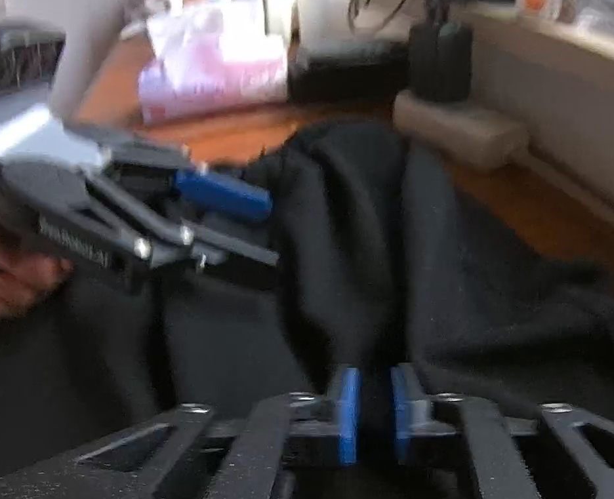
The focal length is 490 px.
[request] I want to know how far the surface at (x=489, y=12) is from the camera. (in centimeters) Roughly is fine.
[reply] 31 cm.
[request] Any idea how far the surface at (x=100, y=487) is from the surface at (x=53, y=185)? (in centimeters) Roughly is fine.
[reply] 15 cm.
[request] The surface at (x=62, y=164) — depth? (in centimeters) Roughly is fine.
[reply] 20 cm.
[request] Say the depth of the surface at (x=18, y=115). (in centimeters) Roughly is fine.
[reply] 20 cm.
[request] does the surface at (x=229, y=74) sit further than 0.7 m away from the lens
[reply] No.
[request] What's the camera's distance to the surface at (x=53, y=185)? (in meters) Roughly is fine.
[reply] 0.18 m.
